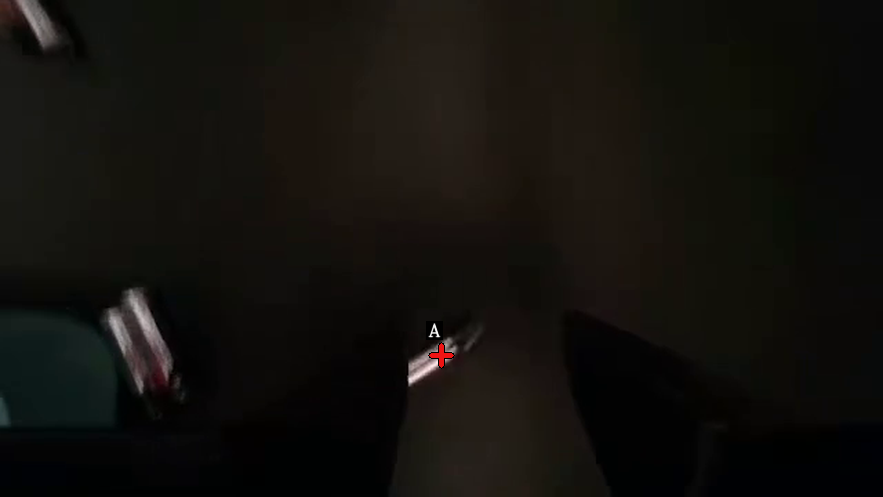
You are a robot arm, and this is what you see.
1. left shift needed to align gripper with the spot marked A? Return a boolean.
true
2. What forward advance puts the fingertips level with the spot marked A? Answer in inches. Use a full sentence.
Along the gripper's pointing direction, the spot marked A lies ahead of the fingertips by 2.2 inches.
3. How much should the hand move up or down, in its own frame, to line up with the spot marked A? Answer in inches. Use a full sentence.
In the end effector frame, the vertical misalignment between the approach axis and the spot marked A is 1.7 inches down.
